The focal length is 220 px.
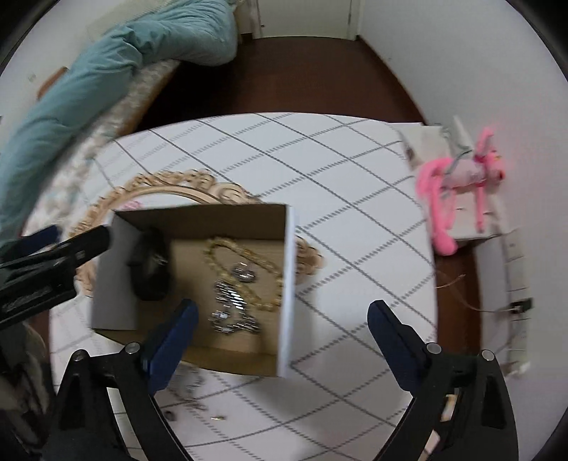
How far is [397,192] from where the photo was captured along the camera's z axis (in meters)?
0.235

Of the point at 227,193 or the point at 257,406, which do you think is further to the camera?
the point at 227,193

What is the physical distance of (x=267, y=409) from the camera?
16.6cm

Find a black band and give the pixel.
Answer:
(149,266)

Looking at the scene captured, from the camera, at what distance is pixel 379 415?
15.4 centimetres

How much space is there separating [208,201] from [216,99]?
1.075 m

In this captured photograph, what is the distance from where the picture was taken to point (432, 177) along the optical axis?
20.09 inches

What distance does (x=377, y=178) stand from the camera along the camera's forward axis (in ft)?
0.796

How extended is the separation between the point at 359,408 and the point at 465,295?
0.721 metres

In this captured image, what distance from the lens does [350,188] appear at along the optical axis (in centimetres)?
23.9

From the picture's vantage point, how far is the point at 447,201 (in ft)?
1.647

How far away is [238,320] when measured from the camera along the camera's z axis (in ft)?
0.640

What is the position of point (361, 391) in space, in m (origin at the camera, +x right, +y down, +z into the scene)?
(0.077, 0.147, 0.167)

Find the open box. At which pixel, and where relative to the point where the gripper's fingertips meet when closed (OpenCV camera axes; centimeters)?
(287,283), offset (0.2, -0.9, 0.8)

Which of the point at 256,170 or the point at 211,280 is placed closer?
the point at 211,280

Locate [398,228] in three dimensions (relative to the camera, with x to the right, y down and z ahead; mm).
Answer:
(129, -14, 220)

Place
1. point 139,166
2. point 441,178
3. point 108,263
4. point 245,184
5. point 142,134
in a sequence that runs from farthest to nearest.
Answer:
point 441,178 > point 142,134 > point 139,166 > point 245,184 > point 108,263

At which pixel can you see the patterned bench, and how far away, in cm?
[337,198], 23.6 cm

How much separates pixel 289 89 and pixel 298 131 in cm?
97.1

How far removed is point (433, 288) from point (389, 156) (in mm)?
177

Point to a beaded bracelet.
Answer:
(249, 273)

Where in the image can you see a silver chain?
(232, 311)
